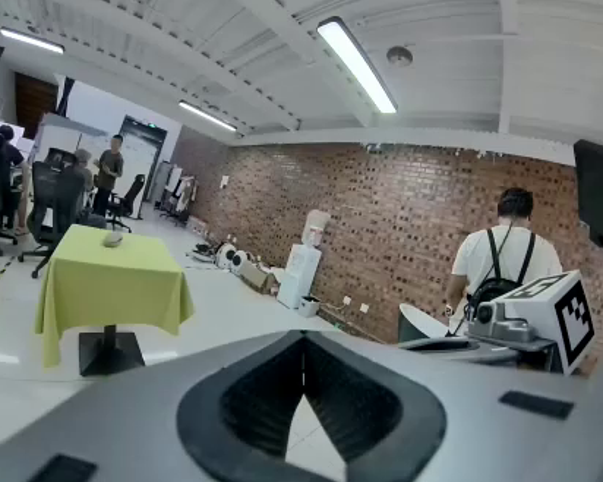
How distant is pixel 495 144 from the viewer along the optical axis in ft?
5.863

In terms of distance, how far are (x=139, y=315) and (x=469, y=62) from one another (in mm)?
2958

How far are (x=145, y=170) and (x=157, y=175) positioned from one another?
3339mm

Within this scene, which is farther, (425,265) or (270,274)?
(270,274)

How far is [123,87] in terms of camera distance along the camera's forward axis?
9.455ft

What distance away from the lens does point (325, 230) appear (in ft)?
10.035

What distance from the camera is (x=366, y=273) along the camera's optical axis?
2.603 metres

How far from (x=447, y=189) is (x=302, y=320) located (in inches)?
89.40

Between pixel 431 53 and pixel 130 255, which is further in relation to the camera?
pixel 431 53

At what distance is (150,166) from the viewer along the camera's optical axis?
14.760ft

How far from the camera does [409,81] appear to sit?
6.075ft

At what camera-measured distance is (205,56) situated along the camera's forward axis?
88.10 inches

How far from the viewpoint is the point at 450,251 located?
2.052 meters

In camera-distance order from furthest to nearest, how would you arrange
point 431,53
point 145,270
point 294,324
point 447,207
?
point 294,324
point 447,207
point 431,53
point 145,270

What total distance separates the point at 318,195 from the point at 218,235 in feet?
8.890

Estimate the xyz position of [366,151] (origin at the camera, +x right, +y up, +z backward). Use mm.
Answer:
(888, 1203, -2777)

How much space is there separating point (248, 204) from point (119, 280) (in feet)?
11.846

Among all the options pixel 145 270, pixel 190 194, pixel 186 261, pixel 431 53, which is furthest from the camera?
pixel 190 194

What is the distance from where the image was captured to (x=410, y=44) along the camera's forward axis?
4.520ft

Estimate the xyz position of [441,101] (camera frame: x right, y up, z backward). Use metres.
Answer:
(1.588, 1.540, -1.965)

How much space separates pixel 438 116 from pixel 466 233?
145.6 cm

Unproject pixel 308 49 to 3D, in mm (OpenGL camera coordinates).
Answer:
(71, 1857, -1698)

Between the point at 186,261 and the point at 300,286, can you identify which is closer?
the point at 300,286
